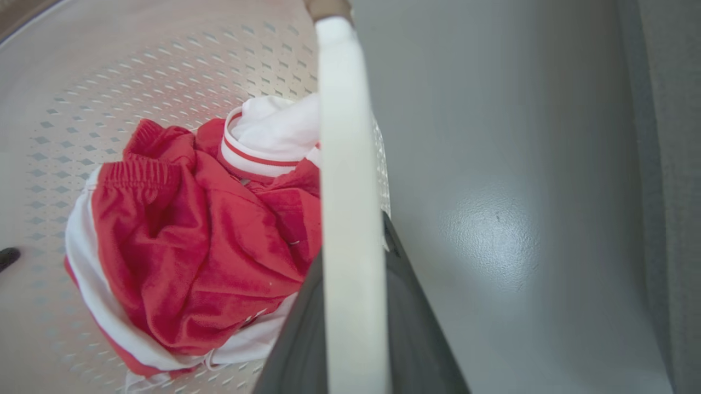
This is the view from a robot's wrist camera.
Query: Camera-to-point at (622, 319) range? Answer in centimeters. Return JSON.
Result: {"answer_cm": 20.7}
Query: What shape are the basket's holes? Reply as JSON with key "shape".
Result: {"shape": "diamond"}
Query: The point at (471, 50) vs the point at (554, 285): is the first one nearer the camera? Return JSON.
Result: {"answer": false}
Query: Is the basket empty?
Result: No, it holds clothes.
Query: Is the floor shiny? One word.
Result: Yes
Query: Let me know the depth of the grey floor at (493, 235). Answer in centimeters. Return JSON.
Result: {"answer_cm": 25.6}
